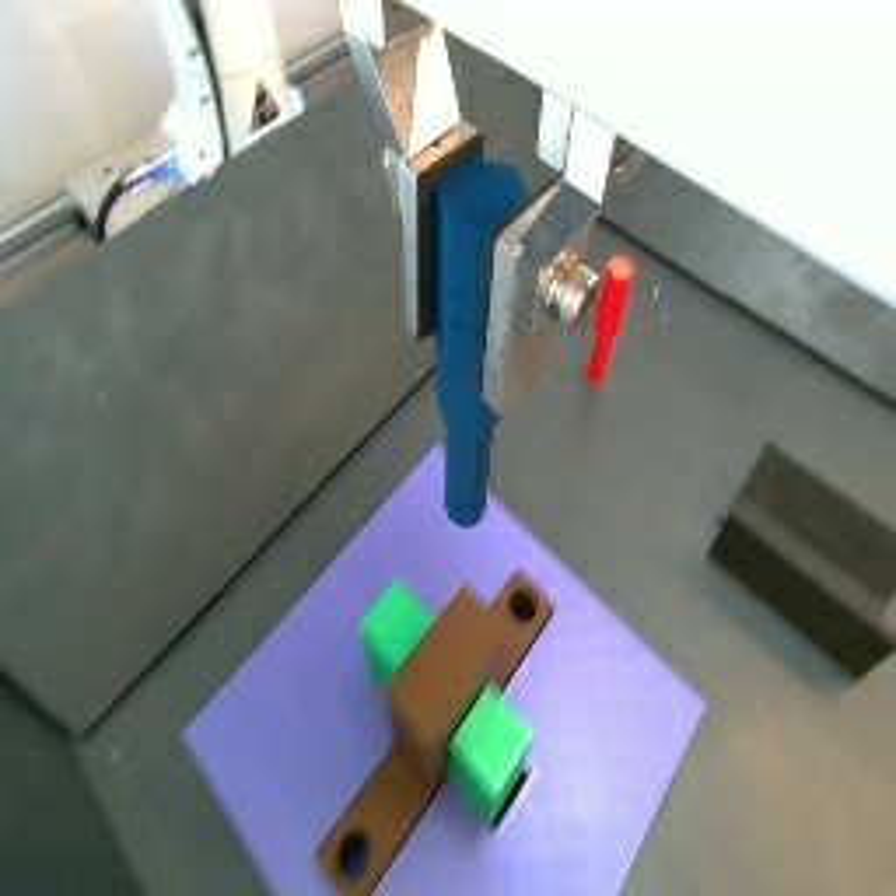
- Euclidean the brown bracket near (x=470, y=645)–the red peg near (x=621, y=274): 295 mm.
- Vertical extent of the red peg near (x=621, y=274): 101 mm.
